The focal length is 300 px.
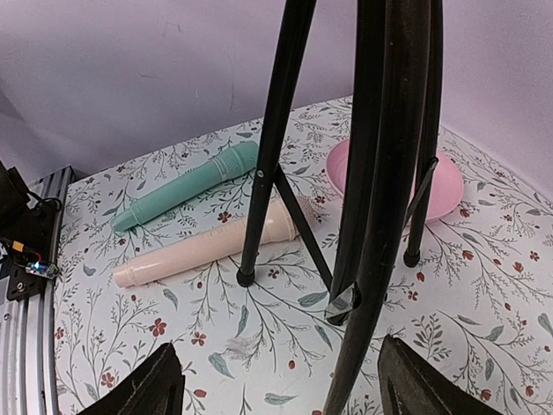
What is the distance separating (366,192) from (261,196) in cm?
7.2

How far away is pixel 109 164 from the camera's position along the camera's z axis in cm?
56.6

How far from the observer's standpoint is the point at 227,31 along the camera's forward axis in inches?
20.00

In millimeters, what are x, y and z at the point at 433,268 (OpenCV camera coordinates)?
(174, 67, 296)

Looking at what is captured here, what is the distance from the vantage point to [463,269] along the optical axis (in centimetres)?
29.0

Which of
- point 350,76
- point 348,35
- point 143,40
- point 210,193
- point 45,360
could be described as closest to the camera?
point 45,360

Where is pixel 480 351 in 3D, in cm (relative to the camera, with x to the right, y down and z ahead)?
(19.5, 13.8, 21.9)

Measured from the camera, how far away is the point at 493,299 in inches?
10.06

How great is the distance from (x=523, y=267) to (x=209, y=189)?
0.436 meters

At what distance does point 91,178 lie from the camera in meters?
0.478

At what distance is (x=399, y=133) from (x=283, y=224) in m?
0.237

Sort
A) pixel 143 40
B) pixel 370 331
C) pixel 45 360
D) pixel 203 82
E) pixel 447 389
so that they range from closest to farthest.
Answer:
pixel 447 389 < pixel 370 331 < pixel 45 360 < pixel 143 40 < pixel 203 82

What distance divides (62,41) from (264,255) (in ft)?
1.657

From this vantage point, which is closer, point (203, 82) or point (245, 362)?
point (245, 362)

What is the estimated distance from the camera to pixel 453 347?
22.8 centimetres

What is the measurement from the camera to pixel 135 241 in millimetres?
357

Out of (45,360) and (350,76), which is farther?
(350,76)

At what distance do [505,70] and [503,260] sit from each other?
32.6 centimetres

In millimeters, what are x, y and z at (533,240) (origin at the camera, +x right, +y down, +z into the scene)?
(349, 45, 302)

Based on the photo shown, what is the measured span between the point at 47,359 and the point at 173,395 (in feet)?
0.915

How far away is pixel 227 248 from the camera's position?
31.3 cm

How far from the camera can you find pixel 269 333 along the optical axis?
0.262 meters
